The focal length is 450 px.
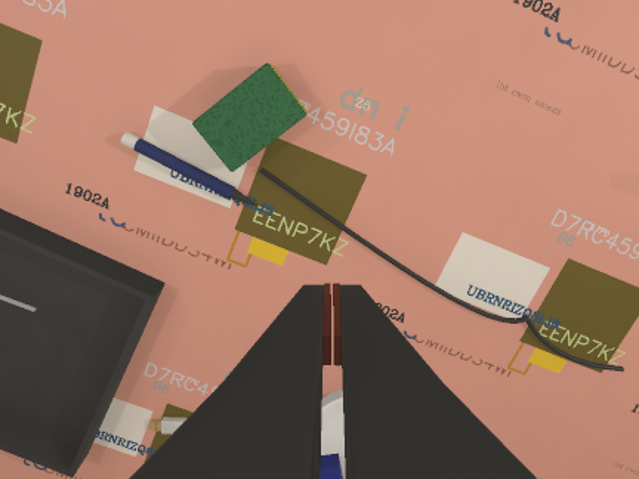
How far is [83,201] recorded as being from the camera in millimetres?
453

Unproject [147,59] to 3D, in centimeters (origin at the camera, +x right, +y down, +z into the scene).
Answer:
(-16.0, -16.7, 40.7)

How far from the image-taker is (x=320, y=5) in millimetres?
390

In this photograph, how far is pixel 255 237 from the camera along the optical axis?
0.46 metres

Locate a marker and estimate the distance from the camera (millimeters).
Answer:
(184, 167), 428 millimeters

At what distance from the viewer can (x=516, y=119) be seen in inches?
16.57

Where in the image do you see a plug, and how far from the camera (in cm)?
(166, 425), 53.0 cm

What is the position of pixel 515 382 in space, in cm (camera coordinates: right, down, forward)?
(21.7, 15.7, 51.6)

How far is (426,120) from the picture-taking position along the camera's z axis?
0.42 meters

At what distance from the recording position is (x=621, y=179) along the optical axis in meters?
0.44

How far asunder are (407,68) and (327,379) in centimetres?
34.0

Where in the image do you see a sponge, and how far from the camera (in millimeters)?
[250,117], 389 millimeters

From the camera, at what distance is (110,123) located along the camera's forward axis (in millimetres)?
427

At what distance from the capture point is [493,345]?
501 millimetres
